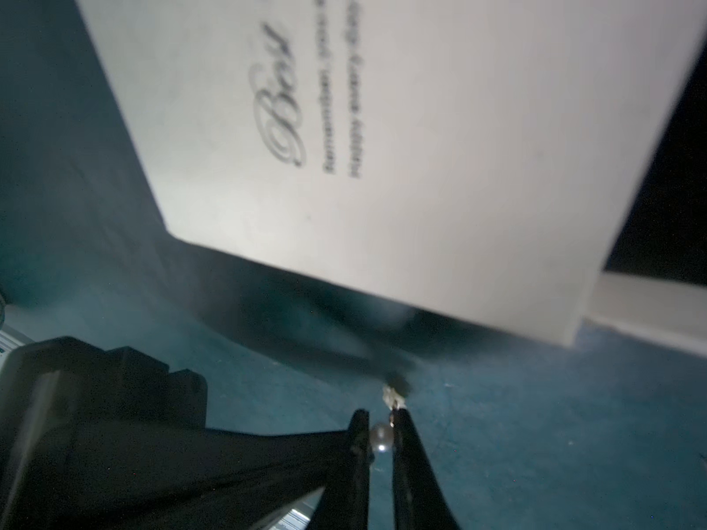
between the surface at (396, 430) and the surface at (132, 232) which is further from camera
The surface at (132, 232).
the depth at the surface at (635, 249)?
6.2 cm.
Looking at this photo, what's the depth of the surface at (53, 173)?
15.8 cm.
Going by depth from the camera, is the surface at (637, 442) the nearer one relative to the surface at (646, 246)? Yes or no?
No.
Depth of the surface at (305, 453) from the viewer?
9.4 cm.
Please give distance of the surface at (637, 442) from the surface at (646, 246).
6.3 cm.
Give the 3D distance separating the surface at (53, 173) and the surface at (132, 232).
5.2 cm.
